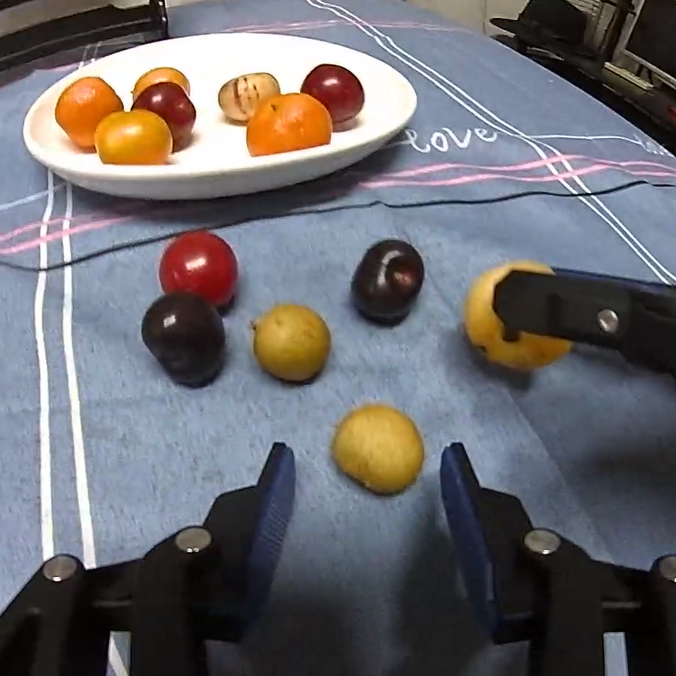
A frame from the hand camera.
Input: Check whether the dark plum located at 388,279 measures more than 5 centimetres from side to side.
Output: no
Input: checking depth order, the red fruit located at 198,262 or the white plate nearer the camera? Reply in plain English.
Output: The red fruit, by the look of it.
